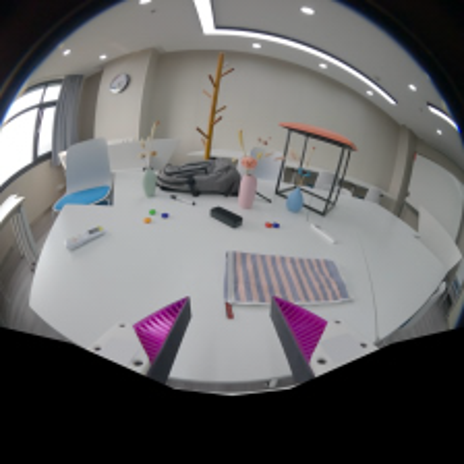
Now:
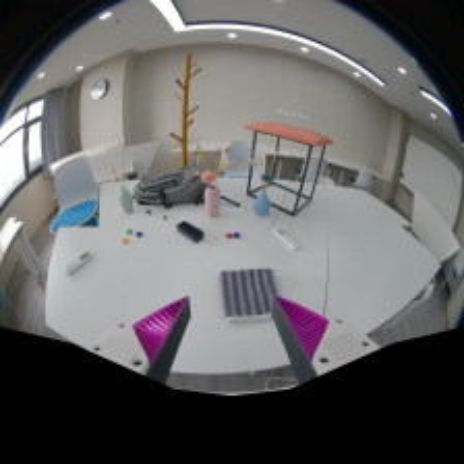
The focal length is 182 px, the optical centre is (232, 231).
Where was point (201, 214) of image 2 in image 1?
[234, 204]
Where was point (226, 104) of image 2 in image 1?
[245, 114]
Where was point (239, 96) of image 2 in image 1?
[258, 107]
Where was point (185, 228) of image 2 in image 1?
[220, 213]
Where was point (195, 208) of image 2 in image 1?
[226, 199]
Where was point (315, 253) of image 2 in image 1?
[352, 249]
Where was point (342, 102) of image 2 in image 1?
[355, 120]
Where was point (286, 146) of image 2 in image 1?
[300, 160]
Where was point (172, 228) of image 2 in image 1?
[205, 213]
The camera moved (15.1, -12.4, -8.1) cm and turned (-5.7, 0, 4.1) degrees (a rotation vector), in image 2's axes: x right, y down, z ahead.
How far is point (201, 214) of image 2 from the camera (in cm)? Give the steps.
In image 1: (234, 204)
Lens distortion: small
Corrected for the turn = (234, 204) rotated by (5.7, 0, -4.1) degrees = (231, 185)
Parallax in x = 231 − 201 = 30 px
Pixels from centre = 231 − 232 = -1 px
Depth = (focal length × move right − pixels from centre × move ahead) / parallax = (182 × 15.1 − (-1) × (-8.1)) / 30 = (2748.2 − 8.1) / 30 = 2740.1 / 30 = 91.3 cm
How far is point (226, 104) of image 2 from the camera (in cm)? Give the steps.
In image 1: (245, 114)
Lens distortion: too large to triangulate
Estimated depth ≈ 231.4 cm
